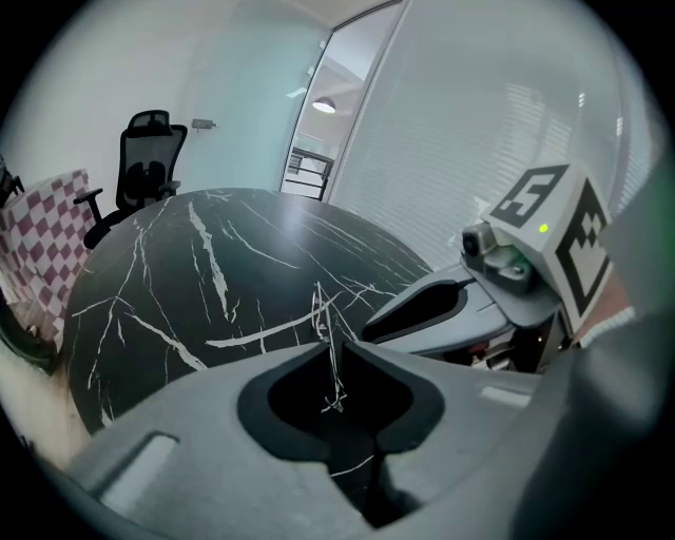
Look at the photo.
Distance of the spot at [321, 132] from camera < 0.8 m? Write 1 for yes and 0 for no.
0
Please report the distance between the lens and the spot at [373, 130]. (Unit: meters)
Looks like 0.652 m.
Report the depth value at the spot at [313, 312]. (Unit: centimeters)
I'd say 19.6 cm.
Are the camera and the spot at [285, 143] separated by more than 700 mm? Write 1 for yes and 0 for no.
1
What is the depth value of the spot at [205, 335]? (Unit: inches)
About 4.9 in.
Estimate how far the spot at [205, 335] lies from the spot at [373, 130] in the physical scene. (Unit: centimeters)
approx 97.5 cm
